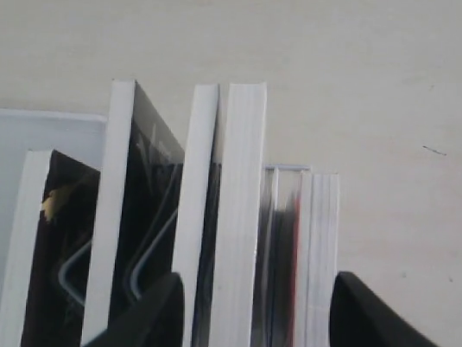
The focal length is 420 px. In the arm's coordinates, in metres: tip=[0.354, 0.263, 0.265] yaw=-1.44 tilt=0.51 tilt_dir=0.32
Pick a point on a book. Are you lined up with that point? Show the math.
Book: pixel (41, 315)
Spot straight below the gripper: (278, 277)
Gap right in the picture ~ -0.107 m
Gap up in the picture ~ -0.016 m
Picture right, in the arm's axes = (cos(yaw), sin(yaw)) = (cos(-1.44), sin(-1.44)) = (0.130, -0.991)
Picture up, in the arm's axes = (-sin(yaw), cos(yaw)) = (0.991, 0.130)
Move = gap right * picture right + gap up * picture up = -0.107 * (0.130, -0.991) + (-0.016) * (0.991, 0.130) = (-0.030, 0.104) m
Goal = tip + move = (0.354, 0.263) + (-0.030, 0.104) = (0.324, 0.367) m
Length of the move = sqrt((-0.030)**2 + 0.104**2) = 0.108 m
Lined up (within 0.02 m)? 0.108 >= 0.02, so no
